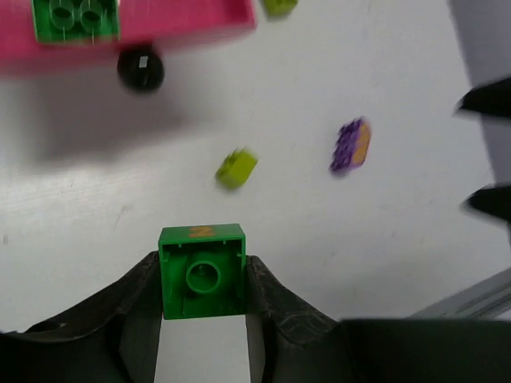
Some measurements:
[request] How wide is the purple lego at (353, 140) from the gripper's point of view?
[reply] Around 1.5 inches.
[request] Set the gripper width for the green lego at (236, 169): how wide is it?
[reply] Around 1.1 inches.
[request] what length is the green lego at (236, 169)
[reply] Around 1.6 inches.
